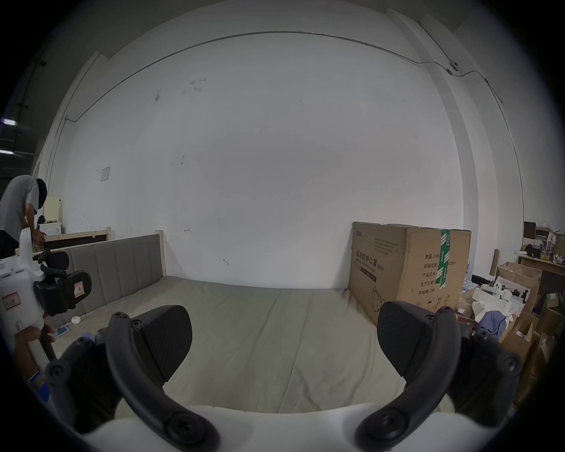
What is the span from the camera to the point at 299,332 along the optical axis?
2.116ft

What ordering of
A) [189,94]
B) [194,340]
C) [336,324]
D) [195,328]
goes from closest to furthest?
1. [194,340]
2. [195,328]
3. [336,324]
4. [189,94]

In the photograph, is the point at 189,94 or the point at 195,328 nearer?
the point at 195,328

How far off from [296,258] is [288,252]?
0.233 ft

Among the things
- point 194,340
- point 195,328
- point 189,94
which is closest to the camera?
point 194,340

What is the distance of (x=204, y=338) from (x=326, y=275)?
90.8 cm

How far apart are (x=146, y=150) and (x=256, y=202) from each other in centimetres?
128.0

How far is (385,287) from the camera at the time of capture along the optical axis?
2.139 ft

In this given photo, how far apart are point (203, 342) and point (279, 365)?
0.314 m

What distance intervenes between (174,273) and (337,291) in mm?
1332

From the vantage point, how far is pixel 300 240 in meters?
1.164

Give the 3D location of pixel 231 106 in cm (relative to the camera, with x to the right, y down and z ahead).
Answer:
(-42.6, -99.9, 112.5)

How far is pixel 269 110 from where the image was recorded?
3.675 ft

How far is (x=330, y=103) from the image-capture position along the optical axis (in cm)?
108.9

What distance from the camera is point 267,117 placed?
3.689 ft

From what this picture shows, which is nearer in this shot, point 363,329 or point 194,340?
point 194,340

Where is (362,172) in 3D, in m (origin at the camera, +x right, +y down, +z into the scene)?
(0.596, -0.402, 1.114)

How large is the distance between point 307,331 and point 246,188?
97.1 cm

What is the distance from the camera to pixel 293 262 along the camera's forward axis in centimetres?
117.3

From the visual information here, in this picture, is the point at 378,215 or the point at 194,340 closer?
the point at 194,340

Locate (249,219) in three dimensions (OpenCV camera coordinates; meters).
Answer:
(-0.230, -0.046, 1.169)

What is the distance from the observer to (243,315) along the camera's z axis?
2.551 ft

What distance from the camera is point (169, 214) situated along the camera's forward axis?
1188 millimetres
